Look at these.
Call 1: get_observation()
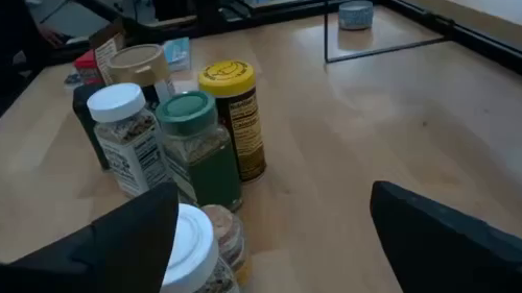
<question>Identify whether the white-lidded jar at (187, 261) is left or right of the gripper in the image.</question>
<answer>Left</answer>
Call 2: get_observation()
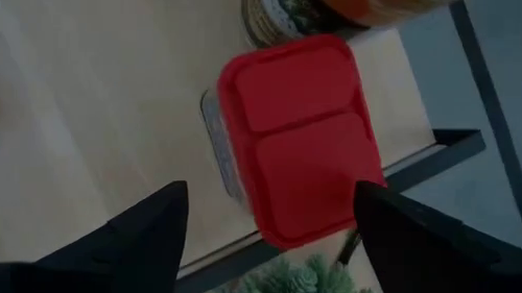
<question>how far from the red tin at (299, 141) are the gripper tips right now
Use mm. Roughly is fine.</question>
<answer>About 19 mm</answer>
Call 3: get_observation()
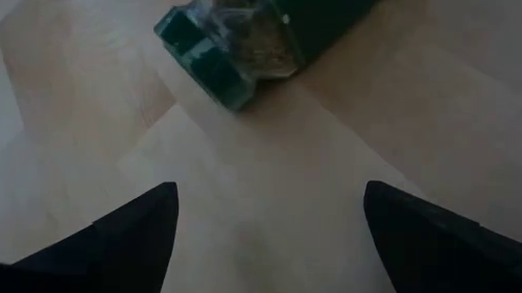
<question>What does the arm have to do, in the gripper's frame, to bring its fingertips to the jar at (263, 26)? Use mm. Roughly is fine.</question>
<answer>Left by 3 mm, then up by 51 mm, then forward by 24 mm</answer>
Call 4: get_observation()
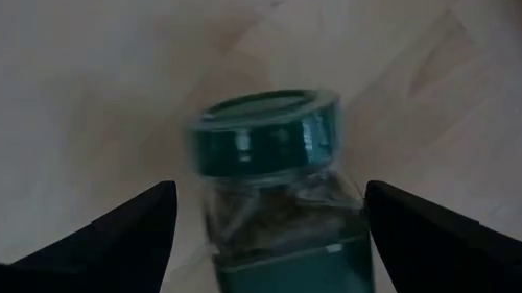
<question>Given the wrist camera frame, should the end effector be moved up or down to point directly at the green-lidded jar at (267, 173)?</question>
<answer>Up</answer>
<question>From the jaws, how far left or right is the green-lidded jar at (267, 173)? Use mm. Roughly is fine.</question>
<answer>Left by 4 mm</answer>
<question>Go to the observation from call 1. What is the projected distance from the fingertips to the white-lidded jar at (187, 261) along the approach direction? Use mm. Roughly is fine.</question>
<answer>About 14 mm</answer>
